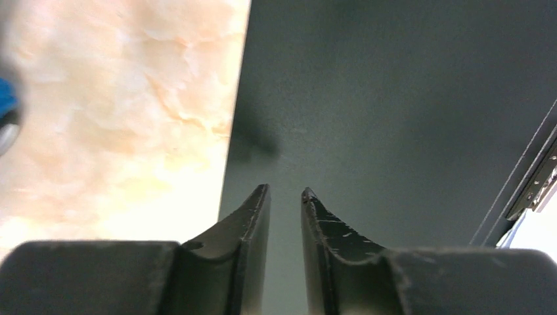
Relative to the camera, is the point at (358, 83) farther off than the point at (229, 17)? (yes/no) -> yes
Relative to the camera, is the point at (366, 165) farther off than the point at (123, 195)? (yes/no) -> yes
Relative to the camera, is the point at (525, 233) farther off than the point at (420, 60)? (yes/no) -> yes
the depth at the point at (143, 167)? I need it in centimetres. Roughly is fine. Number only. -> 15
Any idea how far the point at (229, 17) is from the point at (420, 60)? I need it in centimetres. Roughly is fine. Number only. -> 11
